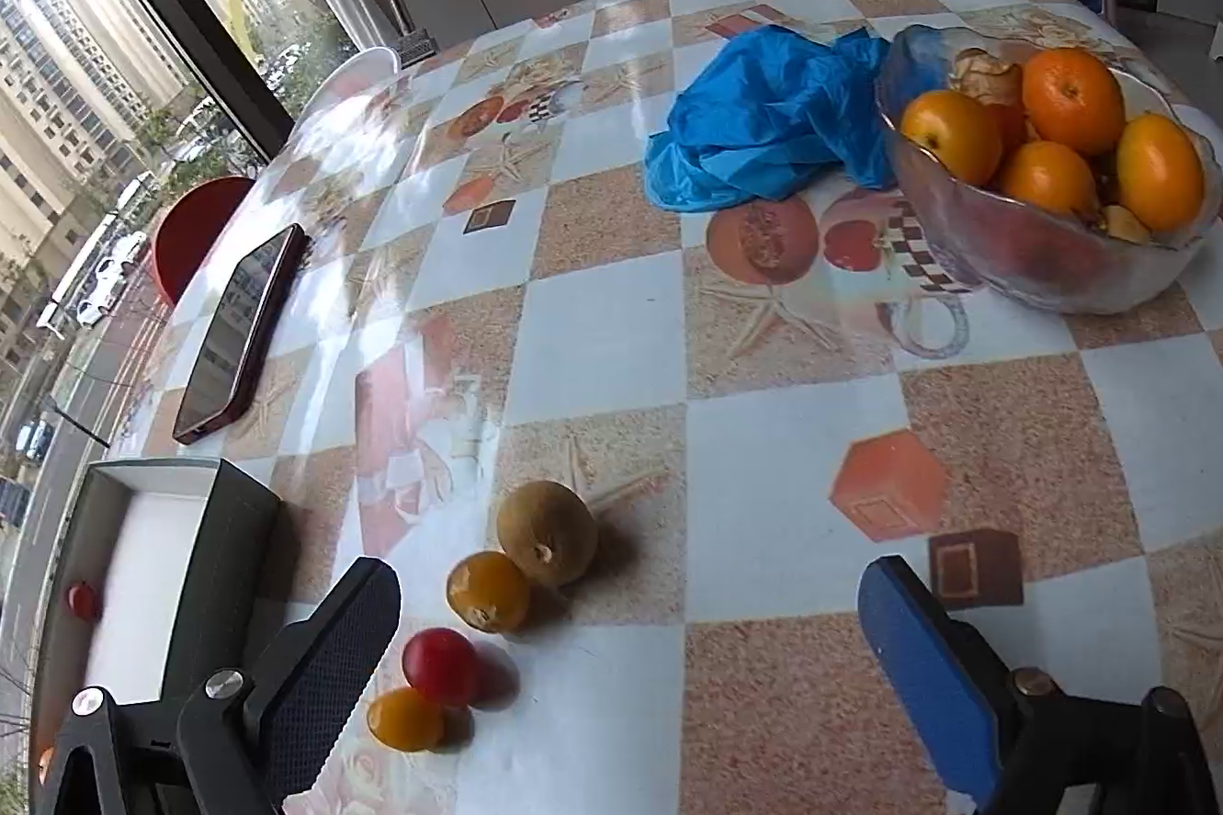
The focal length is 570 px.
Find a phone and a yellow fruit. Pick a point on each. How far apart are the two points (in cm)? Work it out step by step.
Phone: pixel (230, 359), depth ≈ 27.8 cm
Yellow fruit: pixel (547, 529), depth ≈ 13.9 cm
Gap across the image ≈ 22.6 cm
Depth gap = 27.8 - 13.9 = 13.9 cm
Straight-line distance = √(gap across the image² + depth gap²) = √(22.6² + 13.9²) = 26.5 cm
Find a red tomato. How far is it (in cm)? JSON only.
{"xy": [439, 662], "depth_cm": 13.2}
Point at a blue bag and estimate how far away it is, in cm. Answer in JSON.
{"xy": [781, 106], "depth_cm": 18.0}
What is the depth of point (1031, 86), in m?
0.130
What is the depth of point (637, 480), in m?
0.163
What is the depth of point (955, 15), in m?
0.250
